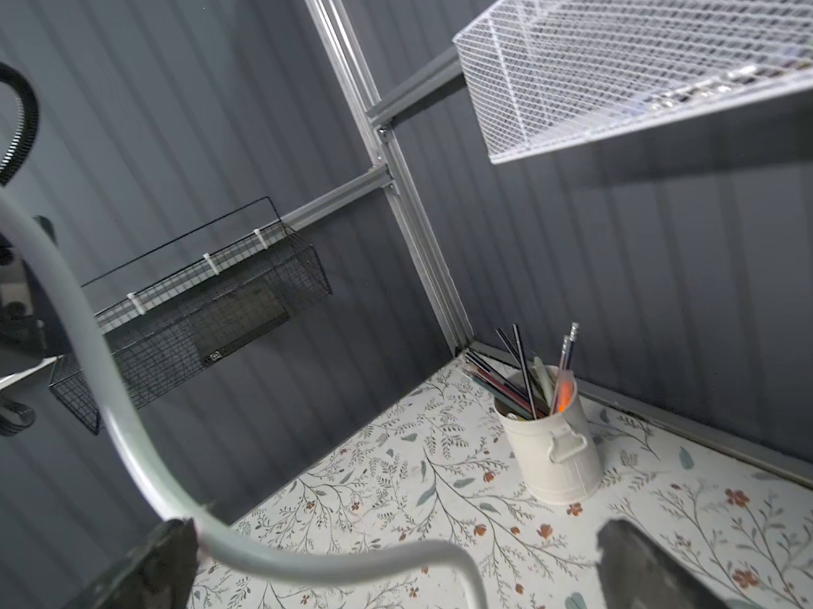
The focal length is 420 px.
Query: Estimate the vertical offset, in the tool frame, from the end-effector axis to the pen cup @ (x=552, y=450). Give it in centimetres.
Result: The up/down offset of the pen cup @ (x=552, y=450) from the tool axis, in gripper coordinates, is 22.7 centimetres down.
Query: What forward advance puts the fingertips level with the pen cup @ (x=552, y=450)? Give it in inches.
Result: Looks like 10.2 inches.
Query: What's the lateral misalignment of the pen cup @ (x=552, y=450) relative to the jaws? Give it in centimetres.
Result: Roughly 15.3 centimetres right for the pen cup @ (x=552, y=450).
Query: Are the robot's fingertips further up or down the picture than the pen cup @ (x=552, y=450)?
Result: The robot's fingertips are further down in the picture.
